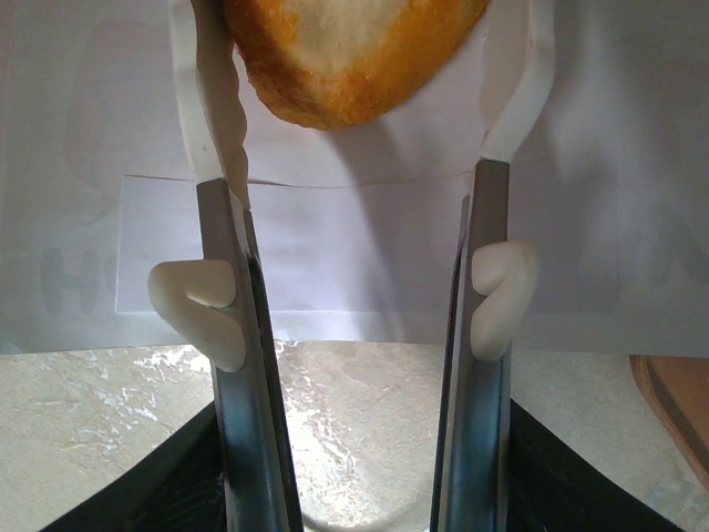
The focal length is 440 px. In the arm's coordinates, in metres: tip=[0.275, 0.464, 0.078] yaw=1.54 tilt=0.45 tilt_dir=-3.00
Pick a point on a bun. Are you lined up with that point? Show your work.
Bun: pixel (360, 111)
Where the gripper would land: (376, 344)
Error right in the picture ≈ -0.002 m
Error up in the picture ≈ 0.076 m
Picture right, in the arm's axes = (cos(yaw), sin(yaw)) = (cos(1.54), sin(1.54)) = (0.031, 1.000)
Picture up, in the arm's axes = (-sin(yaw), cos(yaw)) = (-1.000, 0.031)
Move = error right × picture right + error up × picture up = -0.002 × (0.031, 1.000) + 0.076 × (-1.000, 0.031) = (-0.076, 0.000) m
Target = tip + move = (0.275, 0.464) + (-0.076, 0.000) = (0.199, 0.464) m
Distance to move = √((-0.076)² + 0.000²) = 0.076 m
Lined up (within 0.02 m)? 0.076 ≥ 0.02, so no
